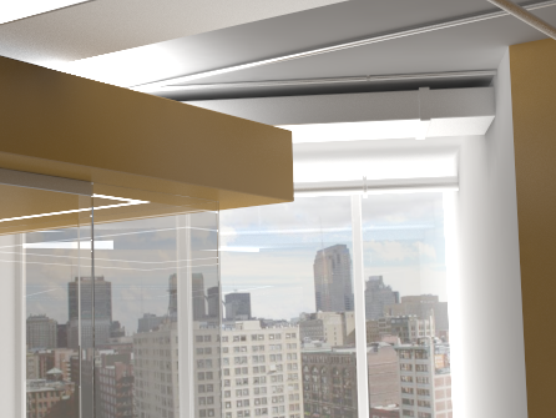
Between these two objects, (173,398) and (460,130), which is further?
(460,130)

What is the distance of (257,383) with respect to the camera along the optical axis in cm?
1779

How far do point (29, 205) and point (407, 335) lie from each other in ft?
33.3

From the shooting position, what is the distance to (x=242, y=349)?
17.9 metres

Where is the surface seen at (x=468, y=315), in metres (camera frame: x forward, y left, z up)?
(14.58, -2.49, -1.39)

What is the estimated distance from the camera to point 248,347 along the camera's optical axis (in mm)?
17869

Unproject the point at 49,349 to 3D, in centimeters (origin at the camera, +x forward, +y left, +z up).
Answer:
(863, 180, -111)

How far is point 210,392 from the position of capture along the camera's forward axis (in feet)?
33.6

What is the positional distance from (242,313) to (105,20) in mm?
11098

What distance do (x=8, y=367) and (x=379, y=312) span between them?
1021 centimetres

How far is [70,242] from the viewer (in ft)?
29.3

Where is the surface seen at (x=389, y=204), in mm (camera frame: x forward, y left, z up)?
(17988, -1805, 78)

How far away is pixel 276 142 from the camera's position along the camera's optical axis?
10645 mm

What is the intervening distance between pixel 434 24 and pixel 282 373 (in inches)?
380

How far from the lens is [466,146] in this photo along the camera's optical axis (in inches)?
551

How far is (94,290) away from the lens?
909cm

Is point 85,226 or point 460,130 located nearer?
point 85,226

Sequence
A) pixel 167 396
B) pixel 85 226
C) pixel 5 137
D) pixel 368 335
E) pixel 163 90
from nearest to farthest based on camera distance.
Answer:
pixel 5 137, pixel 85 226, pixel 167 396, pixel 163 90, pixel 368 335

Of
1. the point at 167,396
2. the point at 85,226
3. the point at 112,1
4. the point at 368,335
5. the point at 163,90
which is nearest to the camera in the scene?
the point at 112,1

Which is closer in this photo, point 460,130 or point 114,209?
point 114,209

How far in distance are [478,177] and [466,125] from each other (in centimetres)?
145

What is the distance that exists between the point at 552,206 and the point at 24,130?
455 cm

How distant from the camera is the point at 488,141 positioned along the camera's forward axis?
38.6 feet
